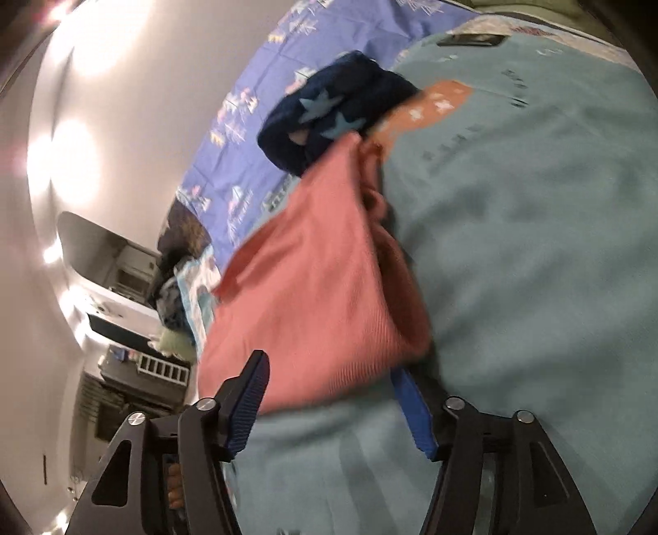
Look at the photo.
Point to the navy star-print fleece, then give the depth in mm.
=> (329, 119), 242 millimeters
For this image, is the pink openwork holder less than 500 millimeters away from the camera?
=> No pink openwork holder in view, so I can't say.
